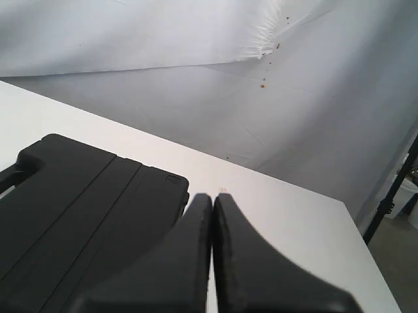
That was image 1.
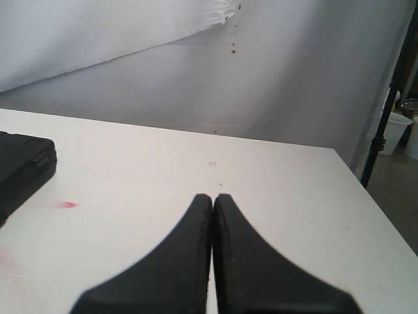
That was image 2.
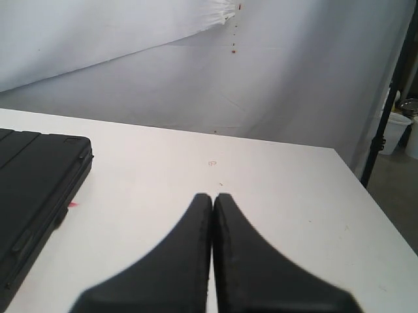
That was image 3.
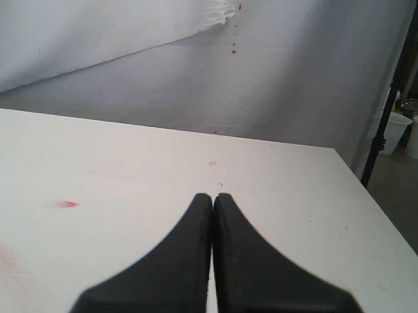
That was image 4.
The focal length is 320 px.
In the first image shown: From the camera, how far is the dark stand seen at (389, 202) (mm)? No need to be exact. 975 millimetres
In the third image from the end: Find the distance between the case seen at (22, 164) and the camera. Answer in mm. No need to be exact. 416 millimetres
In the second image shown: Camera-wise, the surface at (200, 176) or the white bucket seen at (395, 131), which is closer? The surface at (200, 176)
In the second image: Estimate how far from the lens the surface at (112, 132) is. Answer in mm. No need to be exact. 659 millimetres
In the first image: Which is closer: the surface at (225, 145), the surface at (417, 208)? The surface at (225, 145)
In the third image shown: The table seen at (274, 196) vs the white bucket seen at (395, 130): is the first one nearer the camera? Yes
